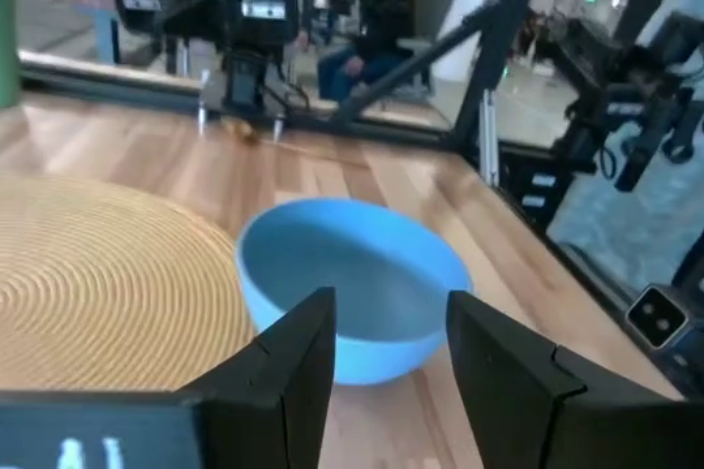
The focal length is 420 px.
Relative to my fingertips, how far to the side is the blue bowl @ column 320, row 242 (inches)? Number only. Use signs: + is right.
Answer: -1.7
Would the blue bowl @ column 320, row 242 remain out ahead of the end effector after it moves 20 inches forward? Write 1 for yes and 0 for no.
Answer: 0
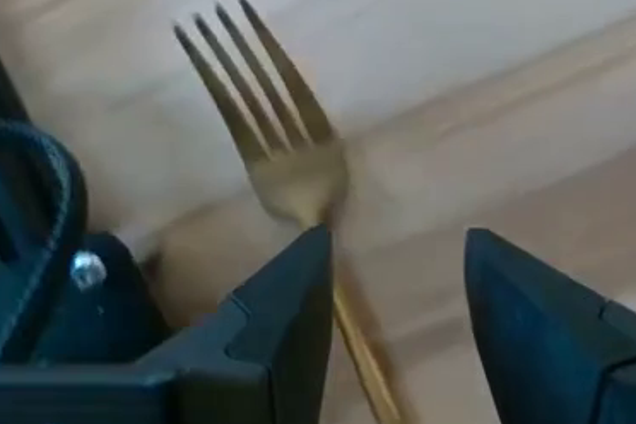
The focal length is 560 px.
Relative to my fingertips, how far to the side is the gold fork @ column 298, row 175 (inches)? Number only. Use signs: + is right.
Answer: -1.1
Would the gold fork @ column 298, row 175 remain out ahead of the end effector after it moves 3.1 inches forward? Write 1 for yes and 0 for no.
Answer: 0
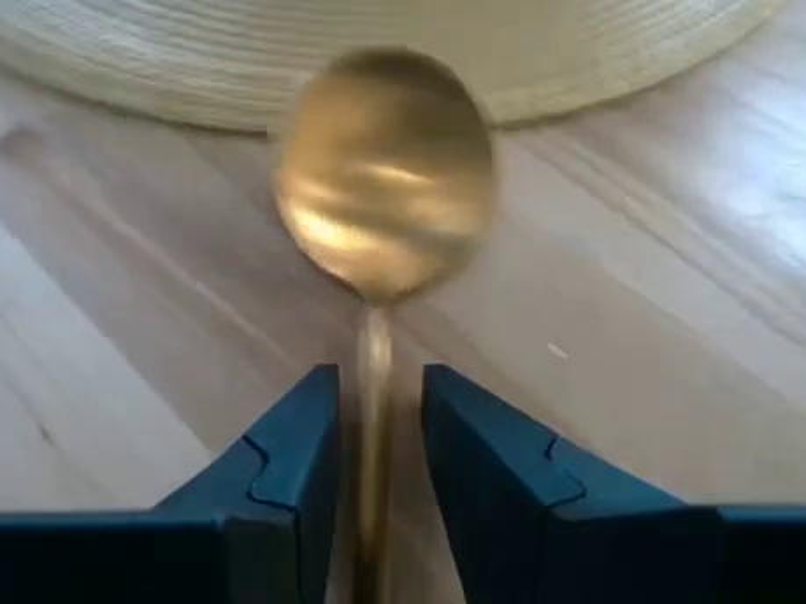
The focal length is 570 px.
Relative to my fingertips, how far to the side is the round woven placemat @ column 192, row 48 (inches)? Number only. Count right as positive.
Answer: -2.0
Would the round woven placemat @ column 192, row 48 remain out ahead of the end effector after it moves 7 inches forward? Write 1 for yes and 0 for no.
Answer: 0
